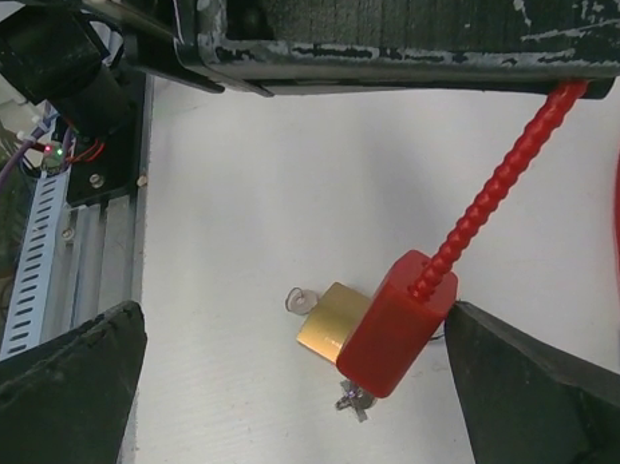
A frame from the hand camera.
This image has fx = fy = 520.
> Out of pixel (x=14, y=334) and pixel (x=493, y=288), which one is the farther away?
Pixel (x=14, y=334)
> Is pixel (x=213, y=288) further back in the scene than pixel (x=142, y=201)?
Nope
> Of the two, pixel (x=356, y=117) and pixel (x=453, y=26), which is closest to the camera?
Pixel (x=453, y=26)
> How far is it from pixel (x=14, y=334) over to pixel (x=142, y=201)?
~0.152 m
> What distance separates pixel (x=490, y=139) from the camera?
~0.393 m
